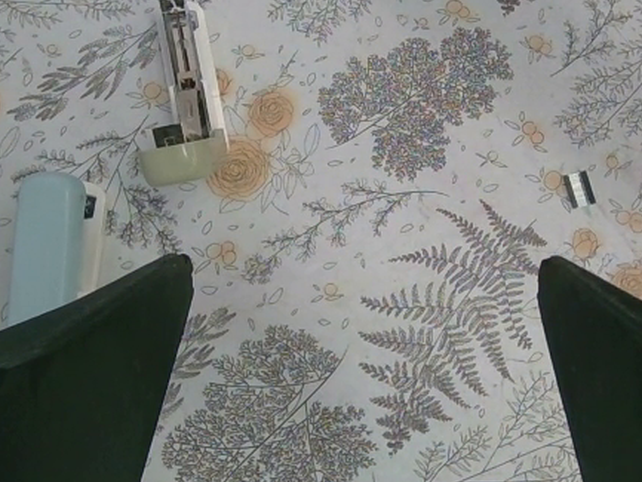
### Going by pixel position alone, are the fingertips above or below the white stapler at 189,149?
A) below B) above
A

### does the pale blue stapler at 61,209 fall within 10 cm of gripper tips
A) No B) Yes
A

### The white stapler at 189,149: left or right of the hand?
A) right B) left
B

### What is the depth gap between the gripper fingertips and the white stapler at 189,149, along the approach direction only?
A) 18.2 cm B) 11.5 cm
B

